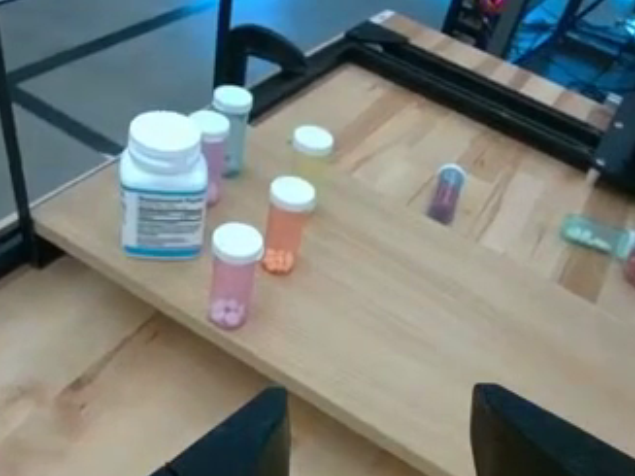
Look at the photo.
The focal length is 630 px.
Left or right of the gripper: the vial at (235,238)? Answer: left
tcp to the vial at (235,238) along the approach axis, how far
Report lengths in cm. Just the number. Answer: 22.7
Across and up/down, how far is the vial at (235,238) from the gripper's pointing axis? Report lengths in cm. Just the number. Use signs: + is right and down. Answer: -5.7, 2.5
